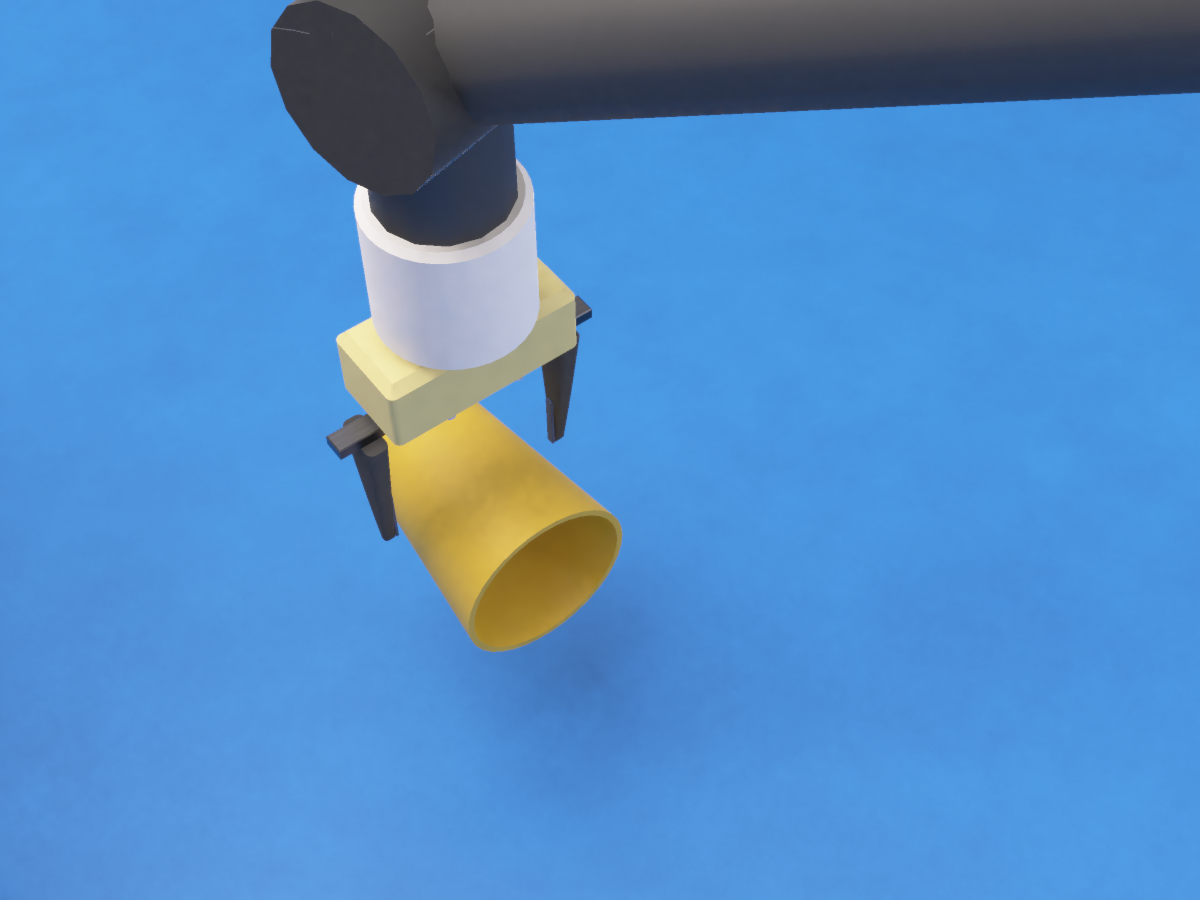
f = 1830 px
Estimate depth: the cup near (488,516).
1. 789 millimetres 2. 536 millimetres
1
Of the surface at (542,600) and the surface at (734,541), is the latter farther from the camera?
1. Yes 2. No
1
Give me the range from the camera to the surface at (645,0).
1. 528 millimetres 2. 858 millimetres
1
distance from camera to the surface at (482,583)?
1. 1590 millimetres 2. 780 millimetres 3. 3242 millimetres
2
How far back from the lens is the surface at (101,749)?
1. 1611 millimetres 2. 907 millimetres
2
I'd like the distance from the camera to the surface at (775,649).
1. 616 millimetres 2. 2137 millimetres 3. 932 millimetres 4. 1411 millimetres
3
camera to the surface at (526,614) distance pls
1. 552 millimetres 2. 846 millimetres
2
